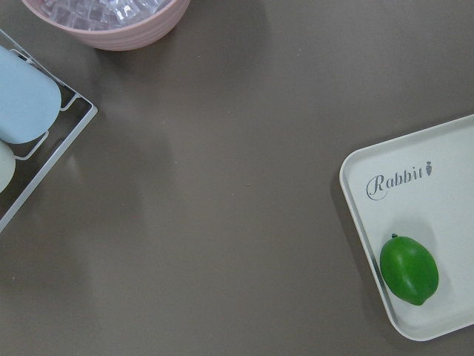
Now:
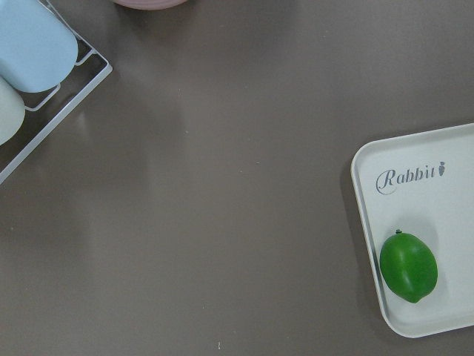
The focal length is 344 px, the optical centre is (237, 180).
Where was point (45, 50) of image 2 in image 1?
[29, 101]
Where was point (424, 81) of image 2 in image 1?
[400, 86]
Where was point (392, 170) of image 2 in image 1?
[380, 176]
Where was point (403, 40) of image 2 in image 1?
[374, 49]
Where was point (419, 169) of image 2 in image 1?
[407, 171]
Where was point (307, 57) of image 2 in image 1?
[284, 76]
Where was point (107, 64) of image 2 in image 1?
[91, 106]
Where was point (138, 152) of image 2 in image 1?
[131, 187]
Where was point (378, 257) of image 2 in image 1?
[378, 263]
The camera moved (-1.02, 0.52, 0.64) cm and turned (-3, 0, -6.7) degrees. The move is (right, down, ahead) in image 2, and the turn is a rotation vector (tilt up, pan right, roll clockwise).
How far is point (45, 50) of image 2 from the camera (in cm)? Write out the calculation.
Match in image 1: (29, 101)
Lens distortion: small
With the camera's turn undone = (29, 101) rotated by (3, 0, 6.7) degrees = (38, 58)
Disparity in y = 58 - 50 = 8 px, too small to triangulate
Estimated depth ≈ 30.4 cm
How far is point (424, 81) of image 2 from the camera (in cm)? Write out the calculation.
Match in image 1: (400, 86)
Lens distortion: small
With the camera's turn undone = (400, 86) rotated by (3, 0, 6.7) degrees = (413, 86)
Disparity in x = 413 - 424 = -11 px
Pixels from centre = 413 - 237 = 176 px
Depth = (focal length * move right - pixels from centre * move ahead) / disparity = (344 * (-1.02) - 176 * 0.64) / (-11) = (-350.88 - 112.64) / (-11) = -463.52 / (-11) = 42.1 cm
